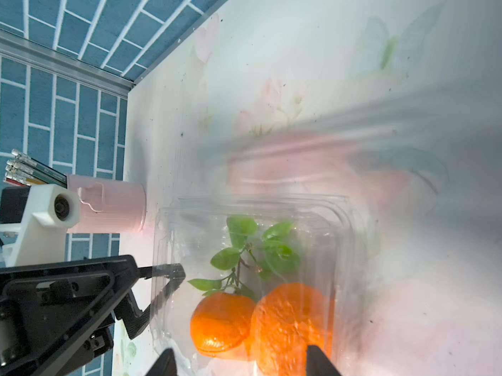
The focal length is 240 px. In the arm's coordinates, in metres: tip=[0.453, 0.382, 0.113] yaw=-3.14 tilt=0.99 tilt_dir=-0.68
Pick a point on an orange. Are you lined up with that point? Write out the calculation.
Orange: pixel (289, 325)
Spot straight below the gripper: (349, 313)
Error right in the picture ≈ -0.008 m
Error up in the picture ≈ 0.000 m
Picture right, in the arm's axes = (cos(yaw), sin(yaw)) = (cos(-3.14), sin(-3.14)) = (-1.000, -0.002)
Picture up, in the arm's axes = (-sin(yaw), cos(yaw)) = (0.002, -1.000)
Move = error right × picture right + error up × picture up = -0.008 × (-1.000, -0.002) + 0.000 × (0.002, -1.000) = (0.008, 0.000) m
Target = tip + move = (0.453, 0.382) + (0.008, 0.000) = (0.461, 0.382) m
Distance to move = √(0.008² + 0.000²) = 0.008 m
Lined up (within 0.02 m)? 0.008 < 0.02, so yes
